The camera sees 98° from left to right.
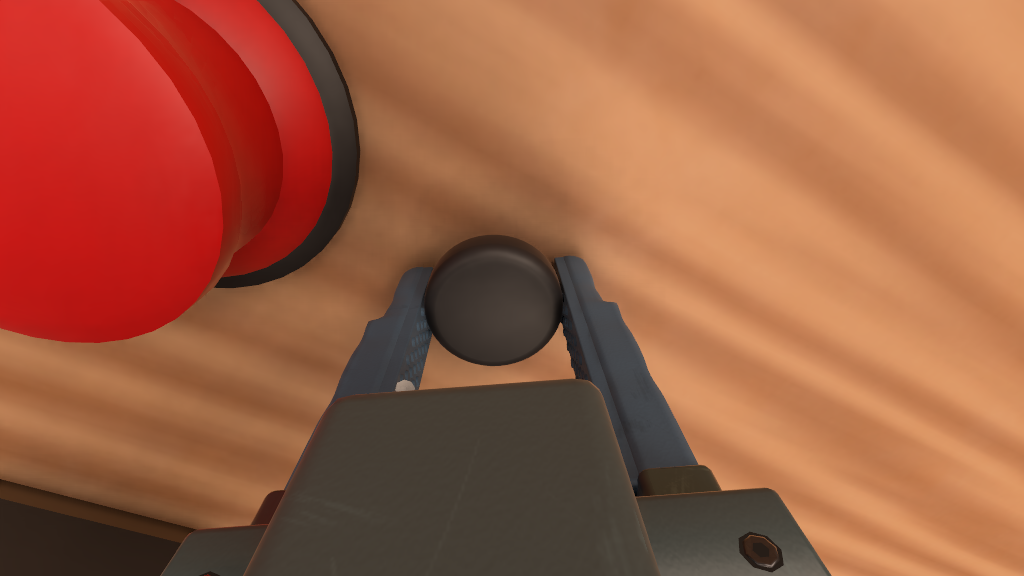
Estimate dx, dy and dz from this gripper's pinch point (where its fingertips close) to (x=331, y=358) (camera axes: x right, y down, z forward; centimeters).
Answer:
(-6.8, 3.1, 1.4)

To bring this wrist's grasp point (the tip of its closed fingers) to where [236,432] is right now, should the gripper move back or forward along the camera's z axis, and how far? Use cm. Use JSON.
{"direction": "forward", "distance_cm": 3.1}

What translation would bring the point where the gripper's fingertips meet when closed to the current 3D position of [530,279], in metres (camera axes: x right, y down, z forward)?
(0.012, 0.000, -0.036)

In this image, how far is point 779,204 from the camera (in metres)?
0.158

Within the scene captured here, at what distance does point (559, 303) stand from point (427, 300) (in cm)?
4.1

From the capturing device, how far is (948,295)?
7.00 inches

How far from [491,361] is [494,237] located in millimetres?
41

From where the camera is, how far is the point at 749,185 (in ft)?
0.507

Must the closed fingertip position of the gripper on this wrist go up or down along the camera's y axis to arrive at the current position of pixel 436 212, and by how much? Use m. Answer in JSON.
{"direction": "up", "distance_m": 0.024}

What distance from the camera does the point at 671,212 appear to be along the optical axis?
0.519ft

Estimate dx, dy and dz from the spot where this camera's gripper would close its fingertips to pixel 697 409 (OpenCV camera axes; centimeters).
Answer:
(9.0, 5.7, 3.3)

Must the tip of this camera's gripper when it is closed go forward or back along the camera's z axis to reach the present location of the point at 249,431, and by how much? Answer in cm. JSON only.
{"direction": "forward", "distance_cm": 3.1}

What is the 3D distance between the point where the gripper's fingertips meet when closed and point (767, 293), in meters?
0.107

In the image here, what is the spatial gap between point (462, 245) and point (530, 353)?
0.137 feet

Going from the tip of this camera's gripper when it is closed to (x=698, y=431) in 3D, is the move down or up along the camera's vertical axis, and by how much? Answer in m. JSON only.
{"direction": "down", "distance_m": 0.069}

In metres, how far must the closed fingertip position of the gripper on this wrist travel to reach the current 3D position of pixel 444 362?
0.043

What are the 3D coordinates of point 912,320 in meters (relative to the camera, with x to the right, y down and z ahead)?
(0.165, 0.013, 0.183)

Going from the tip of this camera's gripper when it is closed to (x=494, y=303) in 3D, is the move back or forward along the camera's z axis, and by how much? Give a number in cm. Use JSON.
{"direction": "back", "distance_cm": 3.2}

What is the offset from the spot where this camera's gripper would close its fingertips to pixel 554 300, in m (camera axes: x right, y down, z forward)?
(0.019, 0.006, -0.032)

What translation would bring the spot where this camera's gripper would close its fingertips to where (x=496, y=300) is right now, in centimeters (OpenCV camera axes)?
(0.2, 0.6, -3.3)
